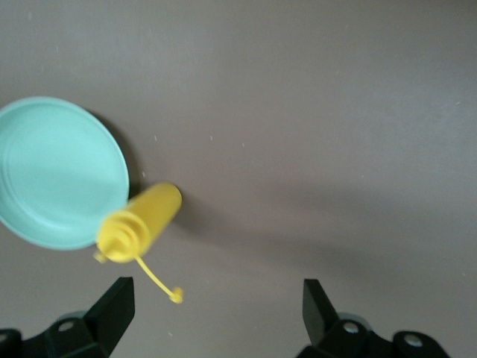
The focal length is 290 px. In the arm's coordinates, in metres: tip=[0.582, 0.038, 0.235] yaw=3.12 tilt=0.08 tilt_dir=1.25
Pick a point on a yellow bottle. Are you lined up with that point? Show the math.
Yellow bottle: at (131, 229)
Spot straight below the gripper: (234, 190)
Error right in the picture ≈ -0.087 m
Error up in the picture ≈ 0.000 m
Picture right, in the arm's axes = (cos(yaw), sin(yaw)) = (cos(3.12), sin(3.12)) = (-1.000, 0.022)
Picture up, in the arm's axes = (-sin(yaw), cos(yaw)) = (-0.022, -1.000)
Move = error right × picture right + error up × picture up = -0.087 × (-1.000, 0.022) + 0.000 × (-0.022, -1.000) = (0.087, -0.002) m
Goal = tip + move = (0.582, 0.038) + (0.087, -0.002) = (0.669, 0.036) m
Distance to move = √(0.087² + (-0.002)²) = 0.087 m
Lined up (within 0.02 m)? 0.087 ≥ 0.02, so no
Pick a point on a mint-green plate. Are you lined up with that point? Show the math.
Mint-green plate: at (63, 169)
Spot straight below the gripper: (234, 190)
Error right in the picture ≈ -0.234 m
Error up in the picture ≈ 0.033 m
Picture right, in the arm's axes = (cos(yaw), sin(yaw)) = (cos(3.12), sin(3.12)) = (-1.000, 0.022)
Picture up, in the arm's axes = (-sin(yaw), cos(yaw)) = (-0.022, -1.000)
Move = error right × picture right + error up × picture up = -0.234 × (-1.000, 0.022) + 0.033 × (-0.022, -1.000) = (0.233, -0.038) m
Goal = tip + move = (0.582, 0.038) + (0.233, -0.038) = (0.815, 0.000) m
Distance to move = √(0.233² + (-0.038)²) = 0.236 m
Lined up (within 0.02 m)? 0.236 ≥ 0.02, so no
